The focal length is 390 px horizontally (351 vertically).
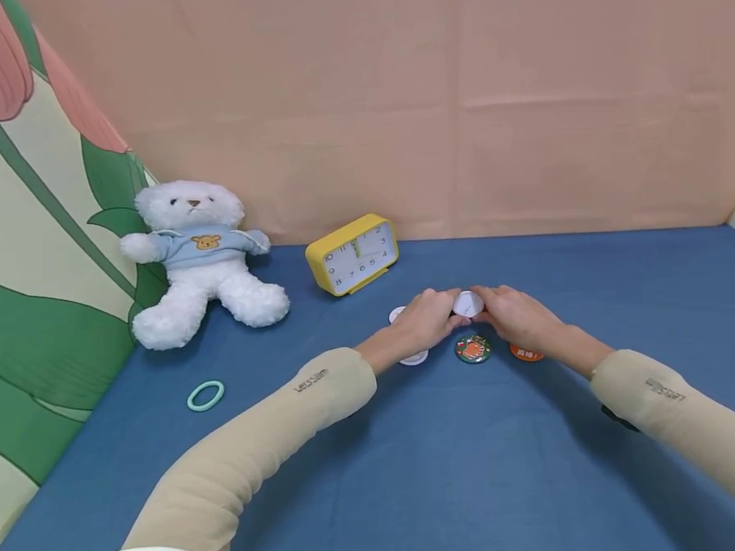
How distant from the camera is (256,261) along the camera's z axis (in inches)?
30.24

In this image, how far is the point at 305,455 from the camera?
0.448m

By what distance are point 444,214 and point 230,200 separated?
0.368 metres

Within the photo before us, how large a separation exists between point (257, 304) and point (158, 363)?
165 mm

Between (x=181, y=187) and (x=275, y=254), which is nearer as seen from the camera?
(x=181, y=187)

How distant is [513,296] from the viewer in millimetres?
478

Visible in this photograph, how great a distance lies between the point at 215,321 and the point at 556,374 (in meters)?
0.514

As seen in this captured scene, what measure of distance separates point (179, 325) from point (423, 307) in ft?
1.080

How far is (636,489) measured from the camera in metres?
0.360

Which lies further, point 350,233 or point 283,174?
point 283,174

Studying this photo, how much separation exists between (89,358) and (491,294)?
1.890ft

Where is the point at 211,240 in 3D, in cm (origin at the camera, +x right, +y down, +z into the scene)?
(-24.4, -6.1, 64.8)

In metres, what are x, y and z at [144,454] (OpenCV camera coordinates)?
(-0.259, 0.232, 0.487)

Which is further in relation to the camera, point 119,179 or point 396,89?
point 119,179

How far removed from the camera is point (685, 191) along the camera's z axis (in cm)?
60.1

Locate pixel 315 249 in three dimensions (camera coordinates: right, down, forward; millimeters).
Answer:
(-76, -43, 594)

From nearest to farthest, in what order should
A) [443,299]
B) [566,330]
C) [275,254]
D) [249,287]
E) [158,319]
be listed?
[566,330] < [443,299] < [158,319] < [249,287] < [275,254]

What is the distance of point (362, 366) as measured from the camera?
388 millimetres

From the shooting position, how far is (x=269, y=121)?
58.4 cm

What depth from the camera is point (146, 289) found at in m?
0.647

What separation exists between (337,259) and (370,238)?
7.0cm

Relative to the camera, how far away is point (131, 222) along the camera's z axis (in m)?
0.655

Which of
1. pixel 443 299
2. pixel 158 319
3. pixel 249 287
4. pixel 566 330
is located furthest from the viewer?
pixel 249 287
